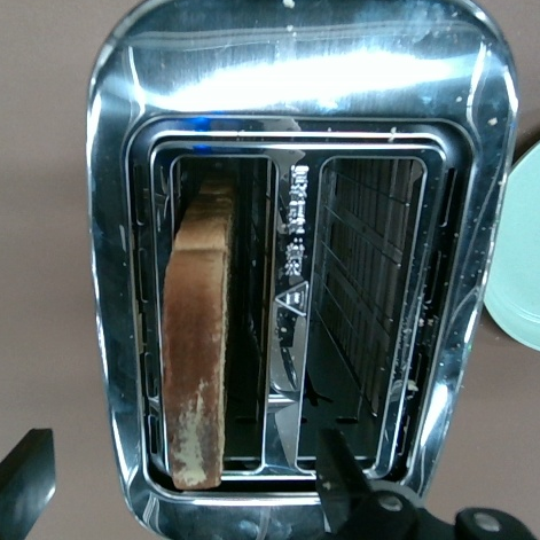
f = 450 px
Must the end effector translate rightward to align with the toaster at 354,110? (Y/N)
Y
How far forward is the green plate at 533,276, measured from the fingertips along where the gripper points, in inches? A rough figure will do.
8 in forward.
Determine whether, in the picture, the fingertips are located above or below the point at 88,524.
The fingertips appear above the point at 88,524 in the picture.
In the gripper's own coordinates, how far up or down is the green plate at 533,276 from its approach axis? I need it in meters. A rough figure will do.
Move 0.04 m up.
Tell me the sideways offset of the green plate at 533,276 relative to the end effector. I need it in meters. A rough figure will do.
Around 0.27 m right.
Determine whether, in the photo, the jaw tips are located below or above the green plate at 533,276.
In the photo, the jaw tips are below the green plate at 533,276.
